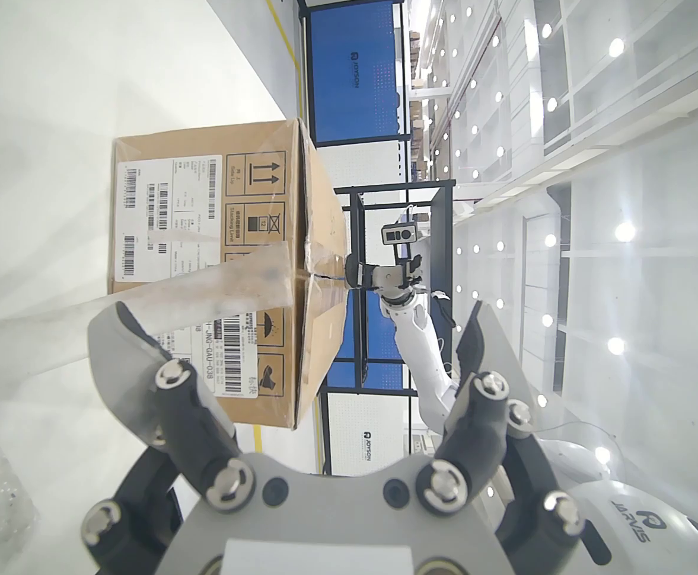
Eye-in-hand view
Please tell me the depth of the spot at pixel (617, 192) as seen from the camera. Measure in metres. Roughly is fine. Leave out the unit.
3.80
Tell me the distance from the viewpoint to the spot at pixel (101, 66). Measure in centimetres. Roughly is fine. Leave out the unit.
21
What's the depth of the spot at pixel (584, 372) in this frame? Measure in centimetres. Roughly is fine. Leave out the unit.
424
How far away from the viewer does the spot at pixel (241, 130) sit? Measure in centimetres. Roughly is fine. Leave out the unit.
22
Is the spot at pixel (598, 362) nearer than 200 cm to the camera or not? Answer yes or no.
No.
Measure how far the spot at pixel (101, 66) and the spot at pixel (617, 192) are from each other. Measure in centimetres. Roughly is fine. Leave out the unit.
540
